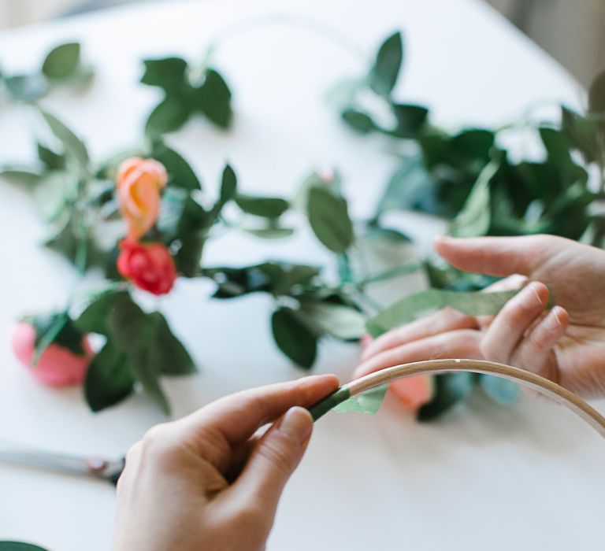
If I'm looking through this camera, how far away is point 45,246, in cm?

Approx. 85.6 cm.

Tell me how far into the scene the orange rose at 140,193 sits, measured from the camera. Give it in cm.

Approx. 74.8 cm.

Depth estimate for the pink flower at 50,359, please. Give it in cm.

Approx. 77.2 cm.

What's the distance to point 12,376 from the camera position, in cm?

Approx. 78.7 cm.

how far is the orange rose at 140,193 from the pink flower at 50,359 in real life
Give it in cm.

Approx. 11.8 cm.

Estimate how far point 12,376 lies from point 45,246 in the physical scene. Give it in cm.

Approx. 10.9 cm.

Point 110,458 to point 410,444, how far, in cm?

Approx. 17.7 cm.

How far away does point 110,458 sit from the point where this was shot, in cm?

Approx. 73.6 cm.

